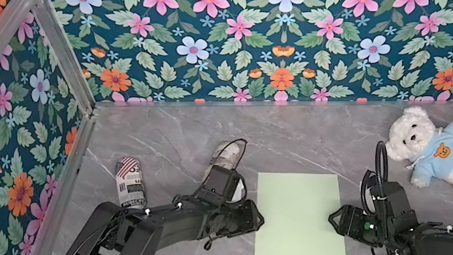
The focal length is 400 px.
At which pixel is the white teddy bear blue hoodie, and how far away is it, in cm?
(431, 150), 102.5 cm
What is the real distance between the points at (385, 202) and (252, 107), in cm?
58.2
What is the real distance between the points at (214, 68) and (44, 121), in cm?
47.4
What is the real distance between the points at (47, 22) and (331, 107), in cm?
81.0
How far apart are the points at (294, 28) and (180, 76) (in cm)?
35.8
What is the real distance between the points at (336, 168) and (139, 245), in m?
0.677
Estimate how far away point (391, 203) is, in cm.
74.2
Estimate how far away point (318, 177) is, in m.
1.068
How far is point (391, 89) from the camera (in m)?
1.228
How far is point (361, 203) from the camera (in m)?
0.816
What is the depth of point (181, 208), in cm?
65.4
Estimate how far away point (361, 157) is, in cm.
111.2
